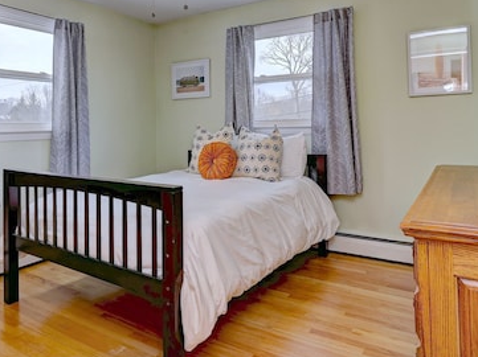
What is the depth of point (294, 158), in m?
3.438
